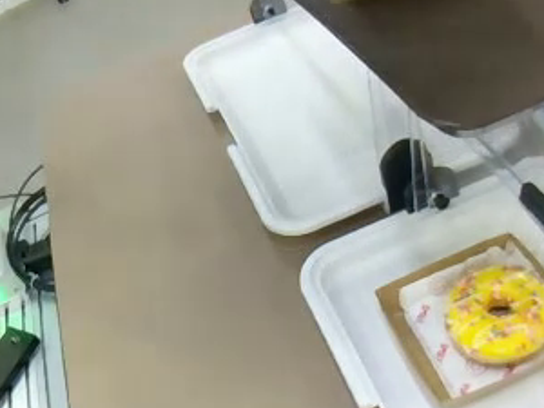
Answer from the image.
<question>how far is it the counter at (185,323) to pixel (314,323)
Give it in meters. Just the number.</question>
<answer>0.133</answer>
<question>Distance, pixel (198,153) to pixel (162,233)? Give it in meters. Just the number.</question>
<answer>0.138</answer>
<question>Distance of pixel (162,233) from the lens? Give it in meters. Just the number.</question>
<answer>0.752</answer>
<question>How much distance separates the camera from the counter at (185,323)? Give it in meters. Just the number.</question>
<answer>0.645</answer>
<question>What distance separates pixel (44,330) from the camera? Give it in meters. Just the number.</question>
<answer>0.888</answer>
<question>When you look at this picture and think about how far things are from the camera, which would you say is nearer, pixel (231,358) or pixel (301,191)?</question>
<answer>pixel (231,358)</answer>
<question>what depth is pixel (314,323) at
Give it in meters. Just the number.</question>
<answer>0.605</answer>
